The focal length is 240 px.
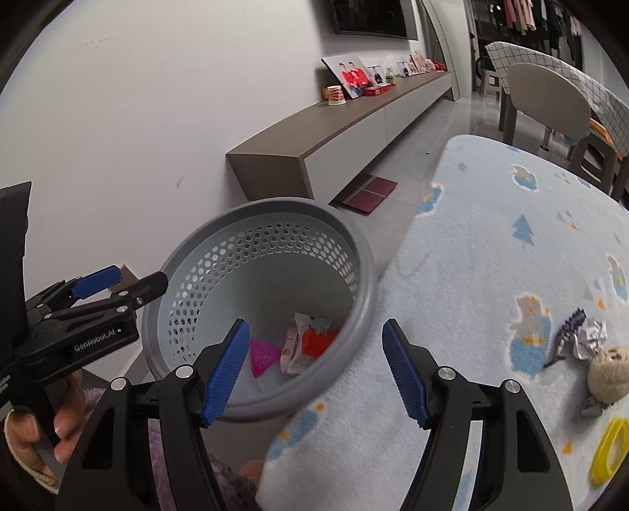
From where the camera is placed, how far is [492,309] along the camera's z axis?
173 millimetres

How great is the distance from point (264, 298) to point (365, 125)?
0.690 meters

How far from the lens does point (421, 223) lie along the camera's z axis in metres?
0.252

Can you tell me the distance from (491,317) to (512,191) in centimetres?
23.0

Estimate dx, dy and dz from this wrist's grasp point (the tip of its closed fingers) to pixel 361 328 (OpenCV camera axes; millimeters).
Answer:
(33, 9, 47)

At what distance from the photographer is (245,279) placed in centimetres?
38.1

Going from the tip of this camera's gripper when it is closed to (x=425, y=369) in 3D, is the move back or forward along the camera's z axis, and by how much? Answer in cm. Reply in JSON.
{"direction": "back", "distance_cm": 5.2}

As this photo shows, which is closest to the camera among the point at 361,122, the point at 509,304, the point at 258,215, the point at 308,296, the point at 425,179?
the point at 509,304

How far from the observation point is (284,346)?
0.430 metres

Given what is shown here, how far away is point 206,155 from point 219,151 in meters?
0.051

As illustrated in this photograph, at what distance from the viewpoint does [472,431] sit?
0.118 metres

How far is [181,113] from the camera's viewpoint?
0.514 metres

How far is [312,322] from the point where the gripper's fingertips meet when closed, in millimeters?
304

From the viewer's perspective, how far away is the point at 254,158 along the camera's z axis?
64.1 cm

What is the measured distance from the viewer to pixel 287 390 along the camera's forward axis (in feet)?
0.501

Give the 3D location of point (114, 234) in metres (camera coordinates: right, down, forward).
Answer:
(-0.558, -0.094, 0.492)

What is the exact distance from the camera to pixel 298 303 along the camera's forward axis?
43.3cm

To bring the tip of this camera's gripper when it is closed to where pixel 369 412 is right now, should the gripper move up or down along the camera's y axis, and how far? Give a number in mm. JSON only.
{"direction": "down", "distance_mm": 68}

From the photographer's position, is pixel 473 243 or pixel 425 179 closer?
pixel 473 243

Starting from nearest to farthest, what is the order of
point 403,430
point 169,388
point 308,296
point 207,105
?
point 169,388, point 403,430, point 308,296, point 207,105

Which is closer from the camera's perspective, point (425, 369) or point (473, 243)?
point (425, 369)

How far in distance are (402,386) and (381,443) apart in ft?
0.291

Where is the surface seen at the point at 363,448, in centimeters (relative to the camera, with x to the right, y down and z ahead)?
(3.3, 12.7, 13.3)

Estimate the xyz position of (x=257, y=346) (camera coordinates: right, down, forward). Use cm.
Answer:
(-11.1, 14.8, 43.4)

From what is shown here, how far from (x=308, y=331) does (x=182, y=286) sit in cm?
19.9

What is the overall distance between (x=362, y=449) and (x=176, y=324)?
26.3 cm

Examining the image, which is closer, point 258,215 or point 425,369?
point 425,369
